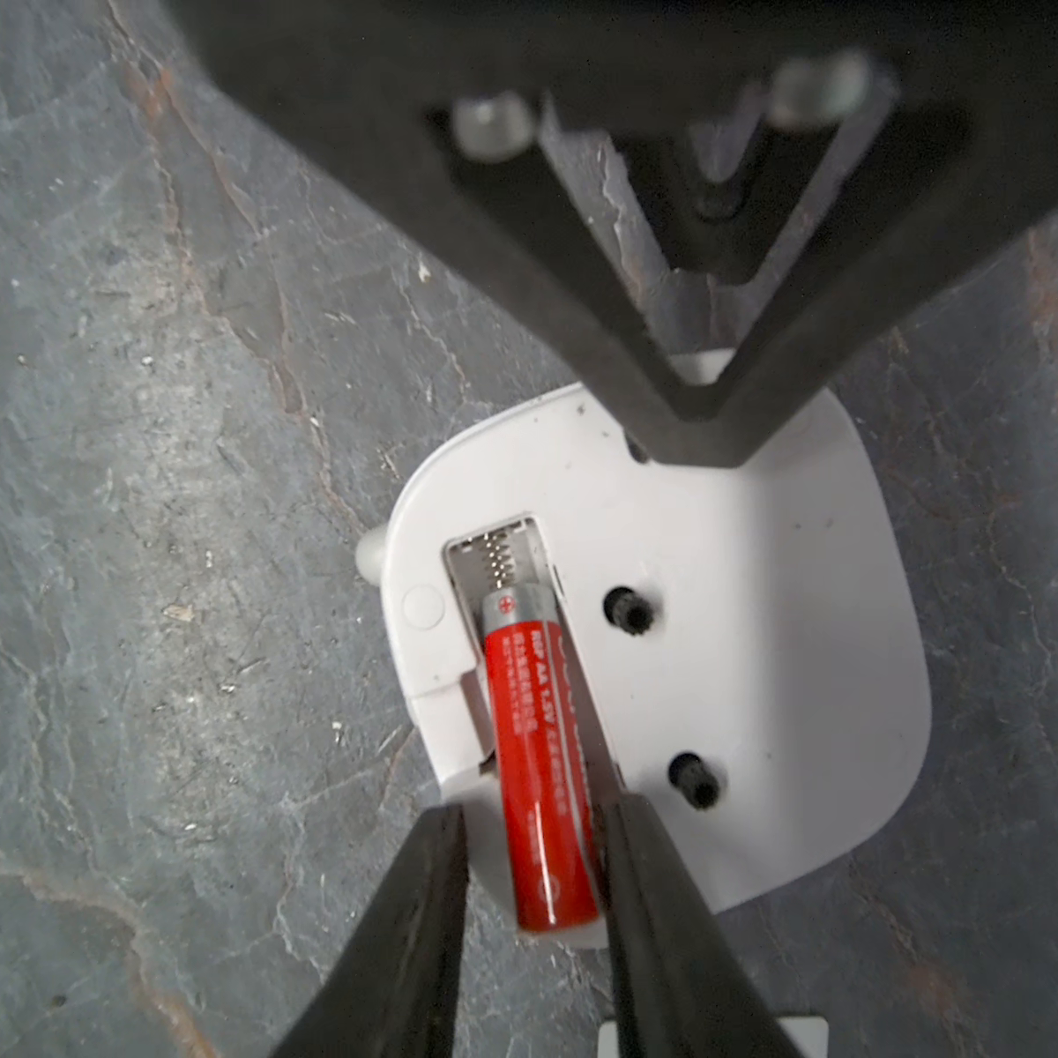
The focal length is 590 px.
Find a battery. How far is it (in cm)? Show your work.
Location: (540, 758)
Opposite edges: (497, 761), (581, 751)
Span in the image = sqrt((581 - 497)^2 + (761 - 751)^2) = 85 px
True span ≈ 1.4 cm
Distance = focal length * true span / span in the image = 590 * 1.4 / 85 = 9.7 cm
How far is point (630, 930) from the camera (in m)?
0.075
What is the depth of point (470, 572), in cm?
10.6
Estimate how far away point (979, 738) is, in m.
0.149
